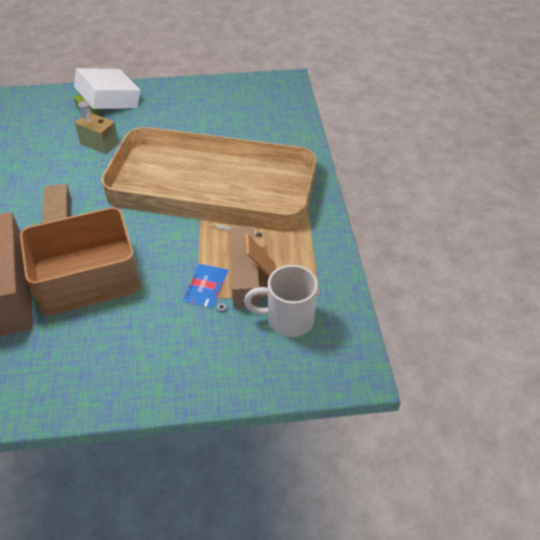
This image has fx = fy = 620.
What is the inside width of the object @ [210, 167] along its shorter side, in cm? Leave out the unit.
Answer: 18.9
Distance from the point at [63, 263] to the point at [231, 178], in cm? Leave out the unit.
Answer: 36.1
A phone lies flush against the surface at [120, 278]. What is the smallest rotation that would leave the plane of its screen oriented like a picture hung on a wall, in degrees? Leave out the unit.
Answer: 0
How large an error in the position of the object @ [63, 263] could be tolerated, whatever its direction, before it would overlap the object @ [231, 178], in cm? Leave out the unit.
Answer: 7.9
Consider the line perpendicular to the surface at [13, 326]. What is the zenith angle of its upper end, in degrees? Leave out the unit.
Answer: 90
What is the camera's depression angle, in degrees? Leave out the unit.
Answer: 49
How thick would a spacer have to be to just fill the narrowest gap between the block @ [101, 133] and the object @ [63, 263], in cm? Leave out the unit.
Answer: 25.3
